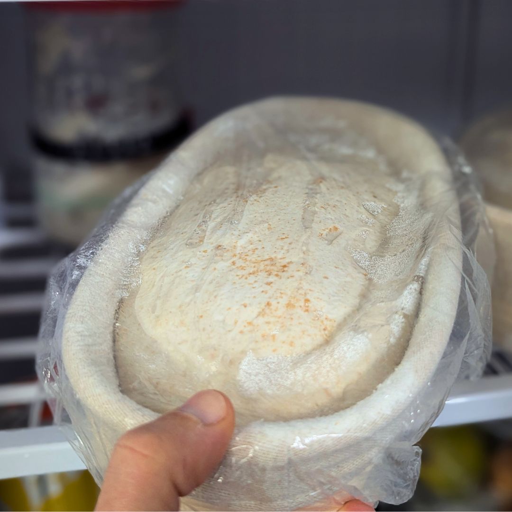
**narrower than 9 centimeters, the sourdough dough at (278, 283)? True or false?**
False.

